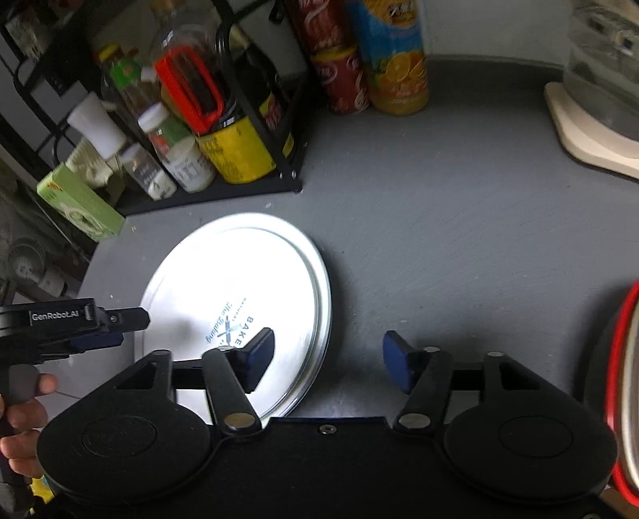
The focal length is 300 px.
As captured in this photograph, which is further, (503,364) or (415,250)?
(415,250)

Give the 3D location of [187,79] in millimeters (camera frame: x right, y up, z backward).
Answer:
(-131, 172, -215)

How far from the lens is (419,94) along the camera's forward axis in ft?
1.02

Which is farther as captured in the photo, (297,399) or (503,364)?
(297,399)

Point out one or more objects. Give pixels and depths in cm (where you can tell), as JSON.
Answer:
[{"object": "red-rimmed dish", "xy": [623, 391]}, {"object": "red can", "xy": [343, 83], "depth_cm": 32.6}]

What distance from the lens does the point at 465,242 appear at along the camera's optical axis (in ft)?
0.79

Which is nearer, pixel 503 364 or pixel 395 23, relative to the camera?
pixel 503 364

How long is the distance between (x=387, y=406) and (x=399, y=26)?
1.166 ft

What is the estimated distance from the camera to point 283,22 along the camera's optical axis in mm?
286

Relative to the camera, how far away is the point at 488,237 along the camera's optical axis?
0.775 feet

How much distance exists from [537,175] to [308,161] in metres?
0.27

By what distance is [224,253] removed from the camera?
27.9 centimetres

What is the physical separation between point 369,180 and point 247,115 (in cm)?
14.1

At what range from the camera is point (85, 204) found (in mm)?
345

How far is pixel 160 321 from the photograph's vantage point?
0.865 ft

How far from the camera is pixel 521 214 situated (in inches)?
9.27

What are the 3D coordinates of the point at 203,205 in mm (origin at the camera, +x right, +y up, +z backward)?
(-166, 78, -367)

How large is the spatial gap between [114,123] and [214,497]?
47.0cm
